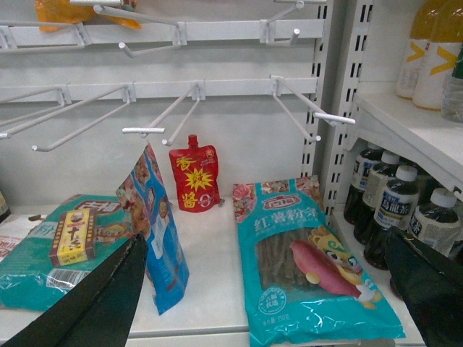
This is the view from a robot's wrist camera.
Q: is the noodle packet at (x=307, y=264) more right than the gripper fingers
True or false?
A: true
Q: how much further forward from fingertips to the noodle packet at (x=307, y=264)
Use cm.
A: roughly 24.4 centimeters
